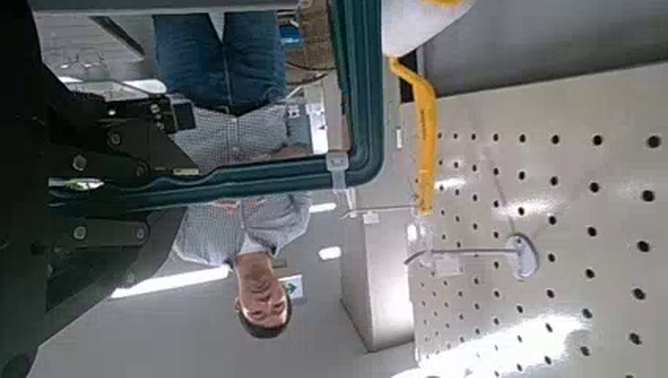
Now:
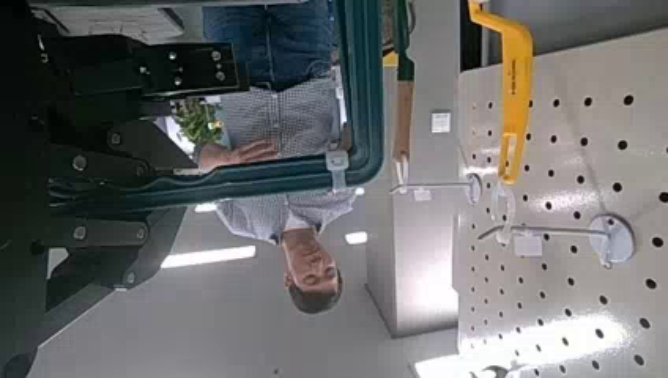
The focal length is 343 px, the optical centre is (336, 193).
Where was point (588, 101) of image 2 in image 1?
[495, 137]
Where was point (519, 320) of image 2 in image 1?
[461, 330]
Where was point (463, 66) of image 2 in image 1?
[402, 99]
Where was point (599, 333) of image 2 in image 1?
[519, 338]
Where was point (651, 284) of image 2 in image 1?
[551, 294]
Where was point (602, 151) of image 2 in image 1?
[509, 180]
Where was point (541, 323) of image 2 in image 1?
[478, 332]
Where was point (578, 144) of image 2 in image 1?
[492, 173]
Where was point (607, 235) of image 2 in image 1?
[517, 253]
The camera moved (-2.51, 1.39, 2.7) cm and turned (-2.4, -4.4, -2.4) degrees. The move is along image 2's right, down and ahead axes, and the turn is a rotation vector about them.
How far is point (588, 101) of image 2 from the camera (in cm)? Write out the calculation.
In image 1: (495, 137)
Lens distortion: small
With the camera's turn undone = (495, 137) rotated by (2.4, 4.4, 2.4) degrees = (532, 127)
Disparity in x = 532 - 588 = -56 px
Pixels from centre = 532 - 336 = 196 px
Depth = (focal length * move right - pixels from centre * move ahead) / disparity = (343 * (-2.51) - 196 * 2.7) / (-56) = (-860.93 - 529.2) / (-56) = -1390.13 / (-56) = 24.8 cm
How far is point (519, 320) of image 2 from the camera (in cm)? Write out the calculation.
In image 1: (461, 330)
Lens distortion: small
With the camera's turn undone = (461, 330) rotated by (2.4, 4.4, 2.4) degrees = (484, 323)
Disparity in x = 484 - 519 = -35 px
Pixels from centre = 484 - 336 = 148 px
Depth = (focal length * move right - pixels from centre * move ahead) / disparity = (343 * (-2.51) - 148 * 2.7) / (-35) = (-860.93 - 399.6) / (-35) = -1260.53 / (-35) = 36.0 cm
